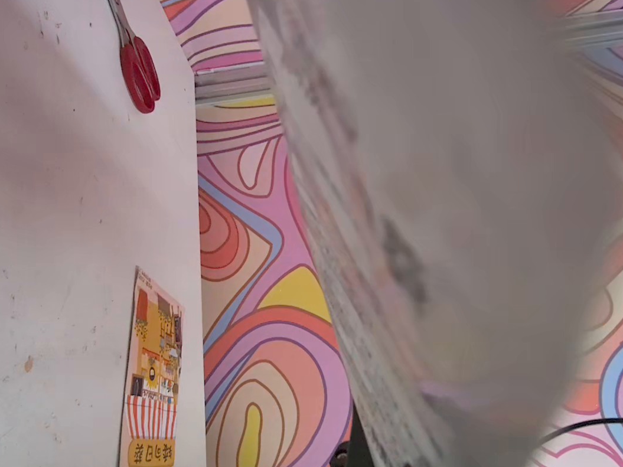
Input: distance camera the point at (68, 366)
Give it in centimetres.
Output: Depth: 21.8 cm.
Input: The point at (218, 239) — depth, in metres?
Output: Its depth is about 0.611 m.
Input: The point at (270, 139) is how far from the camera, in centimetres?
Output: The point at (270, 139) sits about 65.4 cm away.
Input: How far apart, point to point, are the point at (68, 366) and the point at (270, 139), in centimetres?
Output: Close to 49.2 cm.
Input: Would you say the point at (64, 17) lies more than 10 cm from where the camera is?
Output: yes
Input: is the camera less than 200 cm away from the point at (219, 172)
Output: yes
